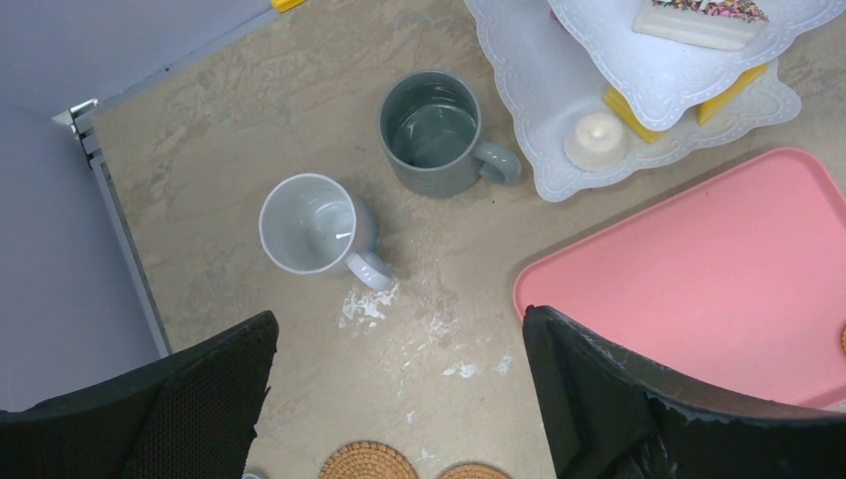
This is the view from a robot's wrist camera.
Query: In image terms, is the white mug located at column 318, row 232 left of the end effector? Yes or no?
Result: Yes.
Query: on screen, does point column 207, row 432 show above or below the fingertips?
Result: Below.
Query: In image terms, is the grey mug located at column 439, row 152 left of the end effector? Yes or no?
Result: No.
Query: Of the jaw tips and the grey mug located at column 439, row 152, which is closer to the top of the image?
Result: The grey mug located at column 439, row 152.
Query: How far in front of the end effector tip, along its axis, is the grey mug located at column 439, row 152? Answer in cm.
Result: 28.6 centimetres.
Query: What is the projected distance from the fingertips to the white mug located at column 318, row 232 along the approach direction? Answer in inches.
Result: 9.1 inches.
